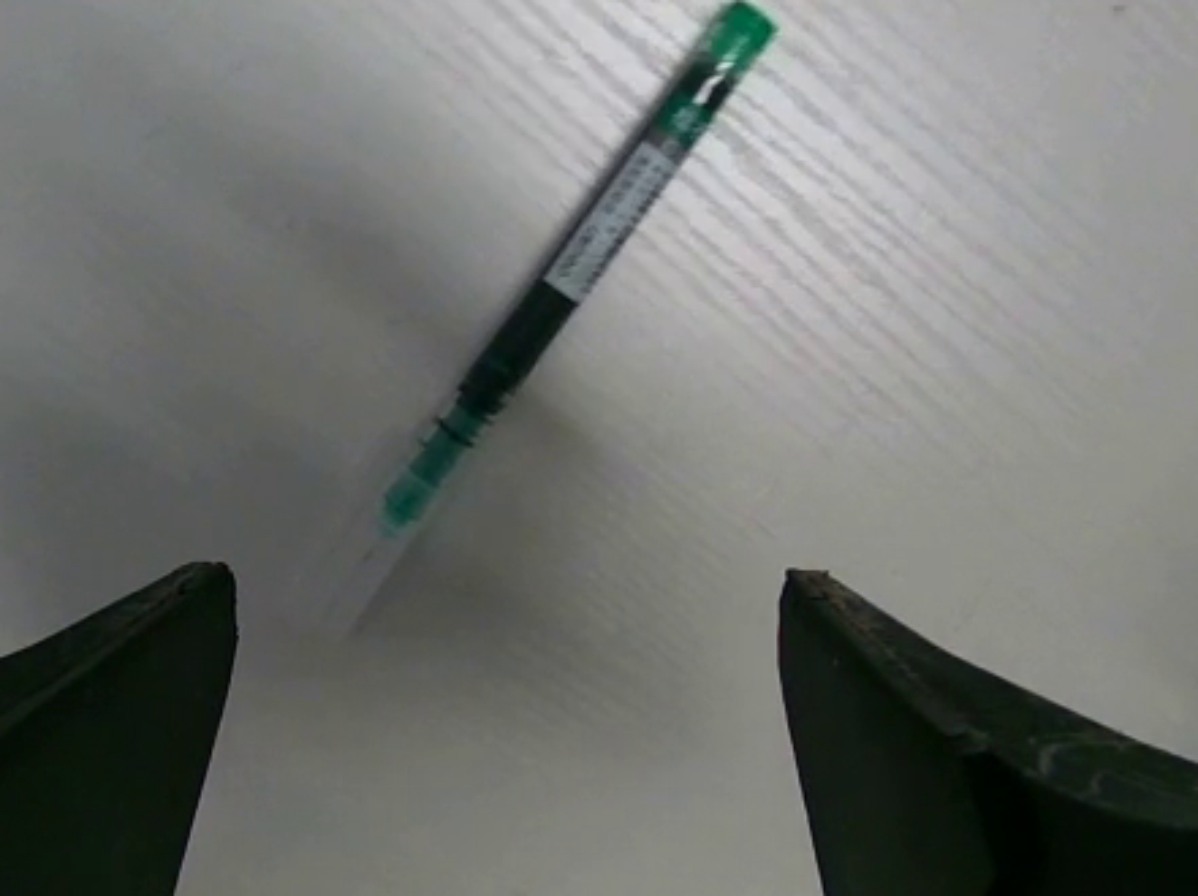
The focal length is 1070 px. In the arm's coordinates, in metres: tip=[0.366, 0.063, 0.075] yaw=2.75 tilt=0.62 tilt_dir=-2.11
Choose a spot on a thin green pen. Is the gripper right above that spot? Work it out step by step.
Thin green pen: pixel (737, 33)
Spot straight below the gripper: (481, 469)
Gap right in the image ≈ 0.045 m
Gap up in the image ≈ 0.080 m
Image right, in the arm's axes = (cos(yaw), sin(yaw)) = (cos(2.75), sin(2.75)) = (-0.924, 0.382)
Image up, in the arm's axes = (-sin(yaw), cos(yaw)) = (-0.382, -0.924)
Move = gap right × image right + gap up × image up = 0.045 × (-0.924, 0.382) + 0.080 × (-0.382, -0.924) = (-0.072, -0.057) m
New position = tip + move = (0.366, 0.063) + (-0.072, -0.057) = (0.294, 0.006) m
Distance to move = √((-0.072)² + (-0.057)²) = 0.092 m
Lined up (within 0.02 m)? 0.092 ≥ 0.02, so no
